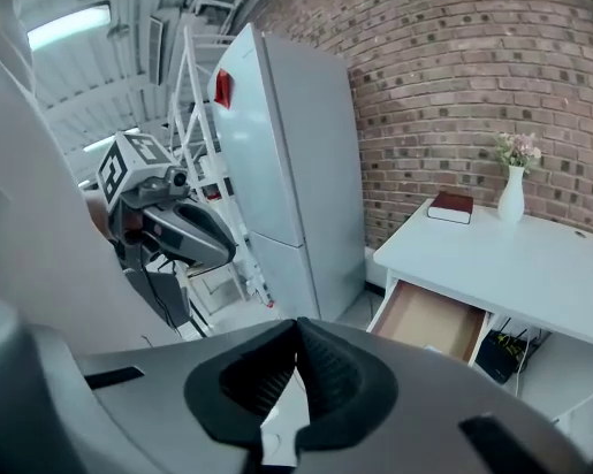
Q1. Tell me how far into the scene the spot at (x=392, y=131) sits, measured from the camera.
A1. The range from the camera to the spot at (x=392, y=131) is 30.6 inches.

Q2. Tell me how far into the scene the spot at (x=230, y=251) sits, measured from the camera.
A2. The range from the camera to the spot at (x=230, y=251) is 7.4 inches.

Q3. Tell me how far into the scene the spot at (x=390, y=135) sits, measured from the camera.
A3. The range from the camera to the spot at (x=390, y=135) is 31.2 inches.

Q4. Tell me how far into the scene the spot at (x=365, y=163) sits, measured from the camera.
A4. The range from the camera to the spot at (x=365, y=163) is 38.8 inches.

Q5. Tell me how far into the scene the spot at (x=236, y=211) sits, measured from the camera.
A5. The range from the camera to the spot at (x=236, y=211) is 44.5 inches.

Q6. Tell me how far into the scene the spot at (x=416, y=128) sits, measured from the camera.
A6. The range from the camera to the spot at (x=416, y=128) is 26.7 inches.

